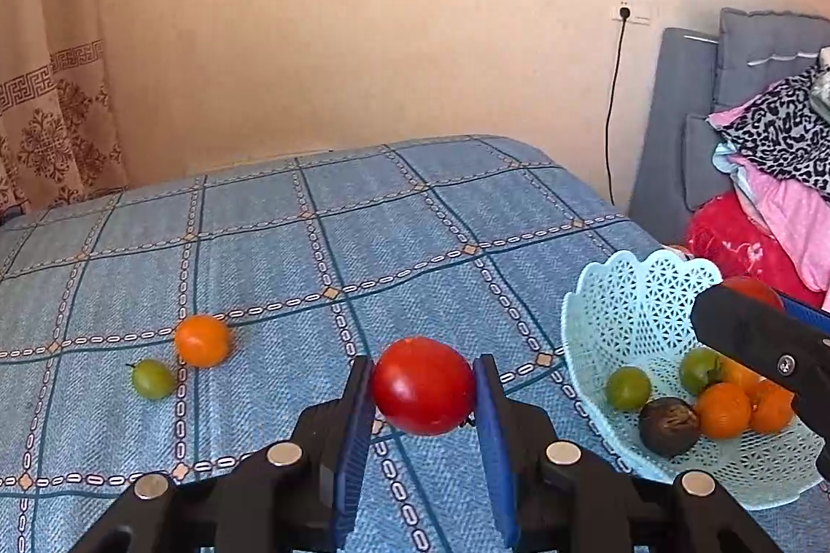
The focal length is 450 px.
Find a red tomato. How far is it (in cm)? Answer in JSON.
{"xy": [423, 386], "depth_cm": 10.6}
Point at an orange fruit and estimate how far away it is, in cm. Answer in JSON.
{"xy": [200, 340], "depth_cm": 27.8}
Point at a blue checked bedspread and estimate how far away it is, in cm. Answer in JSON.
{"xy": [283, 240], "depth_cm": 41.6}
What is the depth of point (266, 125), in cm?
110.4
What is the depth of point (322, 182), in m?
0.520
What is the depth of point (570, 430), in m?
0.254
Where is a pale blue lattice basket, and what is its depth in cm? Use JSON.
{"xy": [629, 298], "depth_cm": 30.9}
